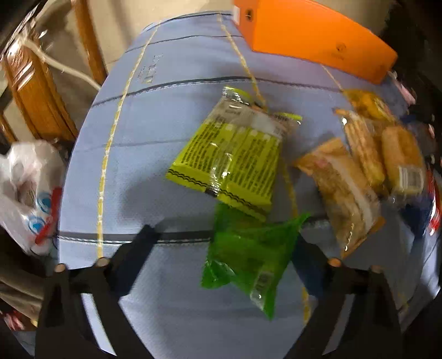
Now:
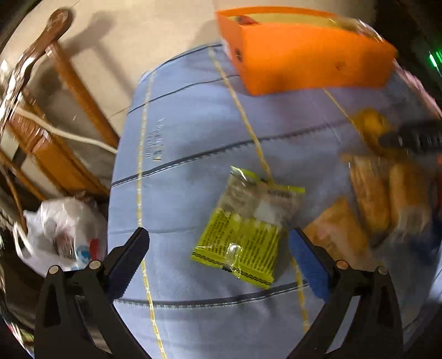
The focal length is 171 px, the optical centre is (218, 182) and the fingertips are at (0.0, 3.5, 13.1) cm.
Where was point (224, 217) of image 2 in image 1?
[214, 127]
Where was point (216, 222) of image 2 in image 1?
[204, 132]
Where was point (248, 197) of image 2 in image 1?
[244, 109]
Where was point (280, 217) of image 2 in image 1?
[280, 130]
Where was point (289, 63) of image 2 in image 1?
[294, 31]
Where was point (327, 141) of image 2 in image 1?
[322, 98]
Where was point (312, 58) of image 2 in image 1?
[316, 33]
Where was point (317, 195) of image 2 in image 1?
[312, 132]
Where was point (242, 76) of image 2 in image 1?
[246, 36]
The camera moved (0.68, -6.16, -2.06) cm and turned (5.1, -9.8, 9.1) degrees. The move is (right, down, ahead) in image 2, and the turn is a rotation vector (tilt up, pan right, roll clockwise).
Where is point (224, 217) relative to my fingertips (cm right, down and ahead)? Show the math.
Same point in image 1: (214, 127)
Lens distortion: small
With the camera's turn undone = (214, 127) rotated by (-5.1, 9.8, -9.1) degrees = (236, 142)
Parallax in y = 142 - 217 = -75 px
Pixels from centre = 142 - 182 = -40 px
Depth = (focal length × move down - pixels from centre × move ahead) / parallax = (171 × (-6.16) - (-40) × (-2.06)) / (-75) = (-1053.36 - 82.4) / (-75) = -1135.76 / (-75) = 15.1 cm
Right of the camera = (x - centre x) × depth / focal length = (224 - 218) × 15.1 / 171 = 0.5 cm
Down from the camera = (y - centre y) × depth / focal length = (217 - 182) × 15.1 / 171 = 3.1 cm
Offset = (right, down, depth) - fingertips = (0.5, 3.1, 15.1) - (0.0, 3.5, 13.1) = (0.5, -0.4, 2.0) cm
Between the fingers? no
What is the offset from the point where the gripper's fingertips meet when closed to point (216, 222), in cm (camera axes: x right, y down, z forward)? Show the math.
Same point in image 1: (204, 132)
Lens distortion: small
With the camera's turn undone = (204, 132) rotated by (-5.1, 9.8, -9.1) degrees = (227, 149)
Parallax in y = 149 - 222 = -73 px
Pixels from centre = 149 - 182 = -33 px
Depth = (focal length × move down - pixels from centre × move ahead) / parallax = (171 × (-6.16) - (-33) × (-2.06)) / (-73) = (-1053.36 - 67.98) / (-73) = -1121.34 / (-73) = 15.4 cm
Right of the camera = (x - centre x) × depth / focal length = (216 - 218) × 15.4 / 171 = -0.2 cm
Down from the camera = (y - centre y) × depth / focal length = (222 - 182) × 15.4 / 171 = 3.6 cm
Offset = (right, down, depth) - fingertips = (-0.2, 3.6, 15.4) - (0.0, 3.5, 13.1) = (-0.2, 0.1, 2.3) cm
Between the fingers? no
